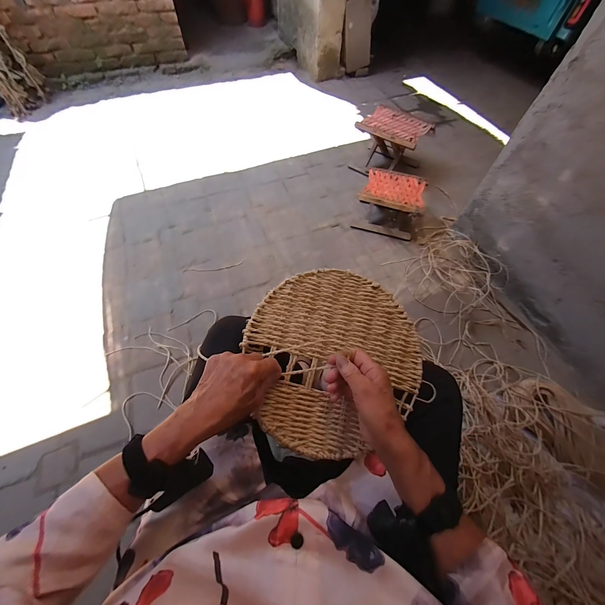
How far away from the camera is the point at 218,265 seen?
1.157m

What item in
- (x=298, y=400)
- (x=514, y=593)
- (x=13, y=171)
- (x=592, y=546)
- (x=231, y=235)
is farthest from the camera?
(x=13, y=171)

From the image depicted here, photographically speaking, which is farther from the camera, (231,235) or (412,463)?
(231,235)

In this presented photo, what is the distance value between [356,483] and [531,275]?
3.617 feet

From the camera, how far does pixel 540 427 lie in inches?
32.57

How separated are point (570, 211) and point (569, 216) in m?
0.016

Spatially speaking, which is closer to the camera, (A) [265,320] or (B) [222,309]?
(A) [265,320]

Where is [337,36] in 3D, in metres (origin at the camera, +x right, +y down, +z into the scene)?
(0.255, -1.948, 1.949)

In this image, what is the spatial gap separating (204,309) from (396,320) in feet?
2.632

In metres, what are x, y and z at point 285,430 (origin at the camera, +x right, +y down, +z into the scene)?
(-0.024, 0.185, 0.383)

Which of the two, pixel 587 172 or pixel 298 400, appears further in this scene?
pixel 587 172

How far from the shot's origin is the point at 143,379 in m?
0.894

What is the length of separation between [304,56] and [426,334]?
2440 mm

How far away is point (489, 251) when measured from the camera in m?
1.165

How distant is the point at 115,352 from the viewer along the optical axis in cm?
95.1

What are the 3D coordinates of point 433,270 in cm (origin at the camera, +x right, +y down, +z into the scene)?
(58.4, -14.2, 118.6)

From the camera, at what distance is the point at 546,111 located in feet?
2.645

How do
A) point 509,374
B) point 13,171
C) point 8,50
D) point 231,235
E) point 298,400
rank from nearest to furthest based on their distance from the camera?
point 298,400 < point 509,374 < point 231,235 < point 13,171 < point 8,50

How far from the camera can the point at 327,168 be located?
151.0cm

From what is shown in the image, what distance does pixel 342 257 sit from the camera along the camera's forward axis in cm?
119.6

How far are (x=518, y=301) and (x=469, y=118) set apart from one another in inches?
64.94

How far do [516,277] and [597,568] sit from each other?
0.895 meters

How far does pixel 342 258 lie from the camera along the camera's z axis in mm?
1189
